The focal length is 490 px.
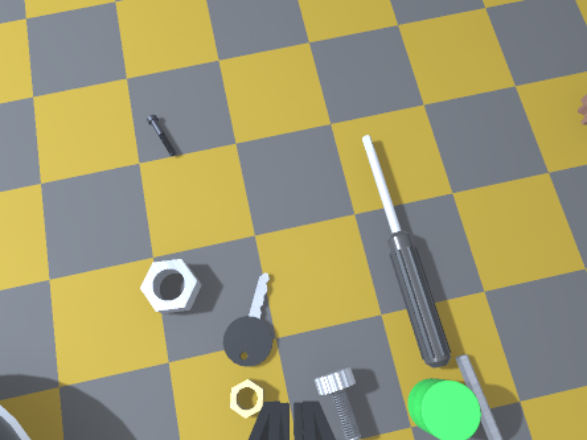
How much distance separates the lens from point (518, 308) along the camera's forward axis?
260 millimetres

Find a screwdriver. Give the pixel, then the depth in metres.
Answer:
[411,278], 0.251 metres

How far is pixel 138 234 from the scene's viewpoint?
0.273 meters

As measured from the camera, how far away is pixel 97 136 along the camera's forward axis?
0.952 ft

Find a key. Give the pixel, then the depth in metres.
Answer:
(250,332), 0.254 metres

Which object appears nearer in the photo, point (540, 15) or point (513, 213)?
point (513, 213)

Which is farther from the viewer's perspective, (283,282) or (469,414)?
(283,282)

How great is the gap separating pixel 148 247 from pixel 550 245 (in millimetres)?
224

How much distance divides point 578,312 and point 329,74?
195 millimetres

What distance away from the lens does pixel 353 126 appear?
29.1cm

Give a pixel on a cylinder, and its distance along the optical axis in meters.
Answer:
(444,408), 0.218 meters

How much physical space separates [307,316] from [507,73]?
19.2 centimetres

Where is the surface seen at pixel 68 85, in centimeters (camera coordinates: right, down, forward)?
(-13.9, -8.3, 30.0)

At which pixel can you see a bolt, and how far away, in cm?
(340, 398), 23.6 cm

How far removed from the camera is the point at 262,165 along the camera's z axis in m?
0.284

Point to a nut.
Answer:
[238,406]

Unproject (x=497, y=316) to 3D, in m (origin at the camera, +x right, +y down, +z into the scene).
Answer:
(0.109, 0.052, 0.259)

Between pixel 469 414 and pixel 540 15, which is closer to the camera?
pixel 469 414

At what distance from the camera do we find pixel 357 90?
29.7cm

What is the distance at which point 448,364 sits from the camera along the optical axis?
252 mm

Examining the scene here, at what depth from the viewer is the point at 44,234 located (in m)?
0.274

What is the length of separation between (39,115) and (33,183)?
0.143ft
